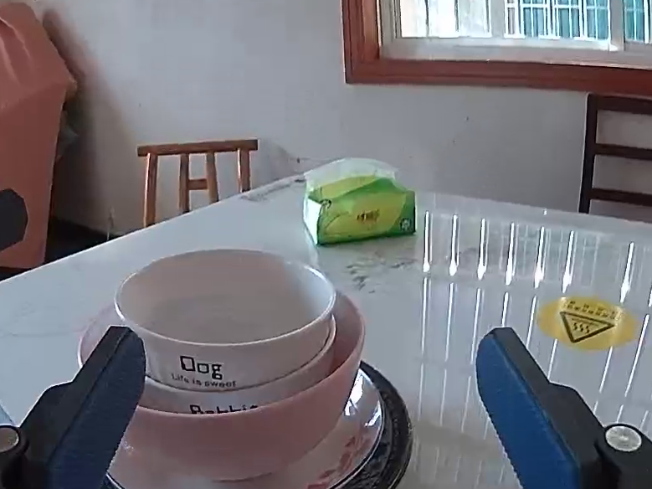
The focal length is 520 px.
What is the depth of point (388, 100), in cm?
144.6
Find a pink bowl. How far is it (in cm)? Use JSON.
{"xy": [239, 445], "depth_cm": 20.6}
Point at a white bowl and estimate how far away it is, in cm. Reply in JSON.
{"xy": [221, 321], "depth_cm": 28.3}
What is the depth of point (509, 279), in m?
0.52
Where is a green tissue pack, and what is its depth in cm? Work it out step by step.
Position in the image: (356, 199)
Edge pixels: (304, 206), (414, 192)
Size in pixels = sqrt((414 - 304)**2 + (206 - 192)**2) = 111 px
Real size ~ 14.2 cm
Distance = focal length * real size / size in pixels = 520 * 14.2 / 111 = 66.5 cm
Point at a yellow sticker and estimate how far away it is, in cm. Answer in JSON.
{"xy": [593, 324], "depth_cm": 41.4}
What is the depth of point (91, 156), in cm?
235.3
